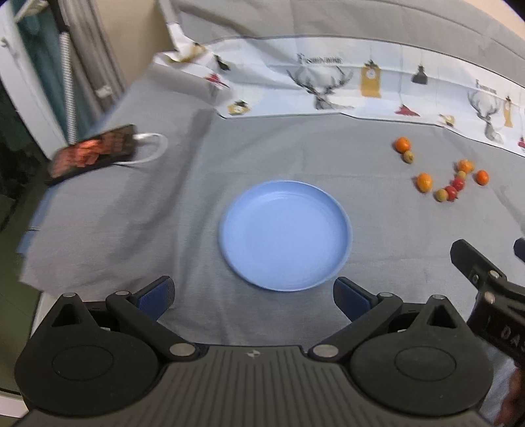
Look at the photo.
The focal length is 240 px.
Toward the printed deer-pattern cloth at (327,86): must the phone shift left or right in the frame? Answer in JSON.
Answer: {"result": "right"}
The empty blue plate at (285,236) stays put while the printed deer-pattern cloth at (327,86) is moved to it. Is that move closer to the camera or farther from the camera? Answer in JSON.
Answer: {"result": "closer"}
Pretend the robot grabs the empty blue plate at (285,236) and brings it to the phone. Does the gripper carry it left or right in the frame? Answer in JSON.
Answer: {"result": "left"}
